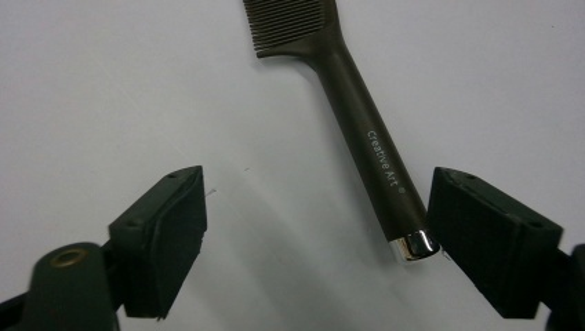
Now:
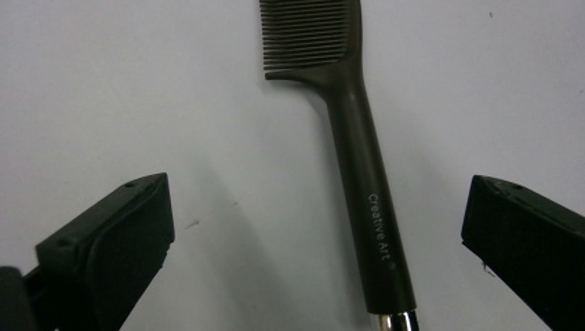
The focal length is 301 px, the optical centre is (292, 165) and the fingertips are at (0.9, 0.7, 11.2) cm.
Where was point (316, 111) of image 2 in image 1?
[307, 79]
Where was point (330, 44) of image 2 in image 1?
[309, 20]
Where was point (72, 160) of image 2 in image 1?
[95, 153]
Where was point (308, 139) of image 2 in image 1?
[304, 105]
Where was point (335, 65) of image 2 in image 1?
[317, 34]
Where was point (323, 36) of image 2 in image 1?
[302, 15]
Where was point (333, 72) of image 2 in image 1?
[316, 40]
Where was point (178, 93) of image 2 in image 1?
[182, 83]
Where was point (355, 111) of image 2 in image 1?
[341, 66]
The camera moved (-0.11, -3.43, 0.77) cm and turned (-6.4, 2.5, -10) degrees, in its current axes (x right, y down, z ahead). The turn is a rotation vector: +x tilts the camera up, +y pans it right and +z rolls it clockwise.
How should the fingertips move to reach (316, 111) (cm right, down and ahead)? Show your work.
Same point in image 1: (307, 79)
Lens distortion: small
With the camera's turn undone = (307, 79) rotated by (6.4, -2.5, 10) degrees = (312, 45)
Disparity in y = 45 - 111 = -66 px
Pixels from centre = 45 - 165 = -120 px
Depth = (focal length × move down - pixels from centre × move ahead) / disparity = (301 × (-3.43) - (-120) × 0.77) / (-66) = (-1032.43 - (-92.4)) / (-66) = -940.03 / (-66) = 14.2 cm
Right of the camera = (x - centre x) × depth / focal length = (316 - 292) × 14.2 / 301 = 1.1 cm
Down from the camera = (y - centre y) × depth / focal length = (111 - 165) × 14.2 / 301 = -2.5 cm
From the fingertips = (right, down, depth) - fingertips = (1.1, -2.5, 14.2) - (0.9, 0.7, 11.2) = (0.2, -3.2, 3.0) cm
Between the fingers? no
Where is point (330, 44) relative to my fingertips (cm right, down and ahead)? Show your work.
Same point in image 1: (309, 20)
Lens distortion: small
With the camera's turn undone = (309, 20) rotated by (6.4, -2.5, 10) degrees = (326, -19)
Disparity in y = -19 - 44 = -63 px
Pixels from centre = -19 - 165 = -184 px
Depth = (focal length × move down - pixels from centre × move ahead) / disparity = (301 × (-3.43) - (-184) × 0.77) / (-63) = (-1032.43 - (-141.68)) / (-63) = -890.75 / (-63) = 14.1 cm
Right of the camera = (x - centre x) × depth / focal length = (330 - 292) × 14.1 / 301 = 1.8 cm
Down from the camera = (y - centre y) × depth / focal length = (44 - 165) × 14.1 / 301 = -5.7 cm
From the fingertips = (right, down, depth) - fingertips = (1.8, -5.7, 14.1) - (0.9, 0.7, 11.2) = (0.9, -6.4, 2.9) cm
Between the fingers? no
